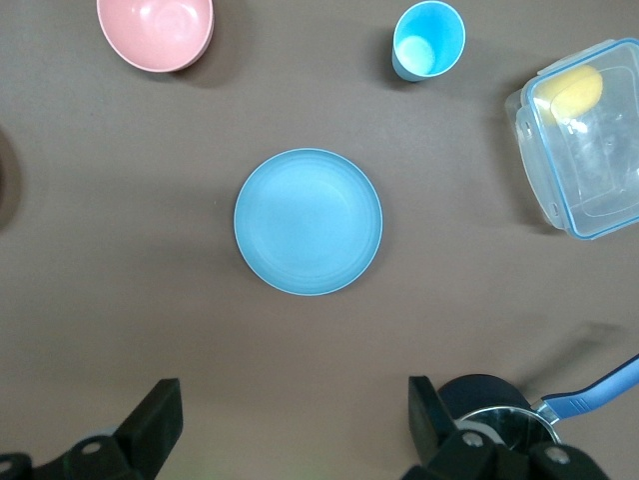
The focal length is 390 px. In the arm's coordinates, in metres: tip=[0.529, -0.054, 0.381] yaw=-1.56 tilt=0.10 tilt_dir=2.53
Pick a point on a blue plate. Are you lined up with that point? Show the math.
Blue plate: pixel (307, 209)
Spot straight below the gripper: (326, 231)
Offset right in the picture ≈ -0.027 m
Offset up in the picture ≈ 0.031 m
Picture right, in the arm's axes = (cos(yaw), sin(yaw)) = (cos(-1.56), sin(-1.56)) = (0.011, -1.000)
Picture up, in the arm's axes = (-sin(yaw), cos(yaw)) = (1.000, 0.011)
Move = offset right × picture right + offset up × picture up = -0.027 × (0.011, -1.000) + 0.031 × (1.000, 0.011) = (0.031, 0.027) m
Goal = tip + move = (0.529, -0.054) + (0.031, 0.027) = (0.560, -0.027) m
Length of the move = √(0.031² + 0.027²) = 0.041 m
Lined up (within 0.02 m)? 0.041 ≥ 0.02, so no
